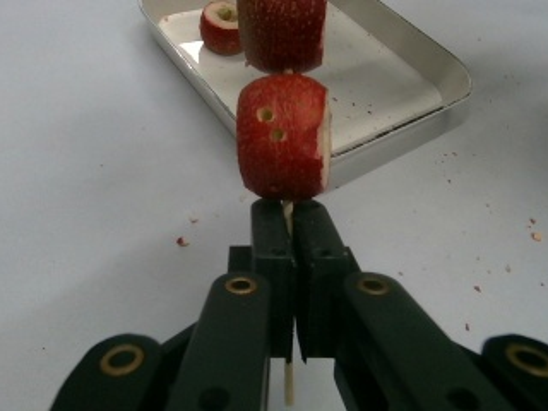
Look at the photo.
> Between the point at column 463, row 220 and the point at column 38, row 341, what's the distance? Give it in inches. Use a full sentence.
A straight line from the point at column 463, row 220 to the point at column 38, row 341 would be 6.9 inches long.
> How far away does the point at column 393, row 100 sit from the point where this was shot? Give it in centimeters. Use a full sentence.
The distance from the camera to the point at column 393, row 100 is 21.4 centimeters.
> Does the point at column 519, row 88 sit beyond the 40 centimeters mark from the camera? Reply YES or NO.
NO
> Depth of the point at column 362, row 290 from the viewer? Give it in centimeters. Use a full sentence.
The range from the camera to the point at column 362, row 290 is 6.9 centimeters.
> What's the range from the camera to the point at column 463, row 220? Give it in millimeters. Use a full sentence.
The point at column 463, row 220 is at a depth of 176 millimeters.
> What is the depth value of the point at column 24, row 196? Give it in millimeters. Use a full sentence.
The point at column 24, row 196 sits 132 millimeters from the camera.
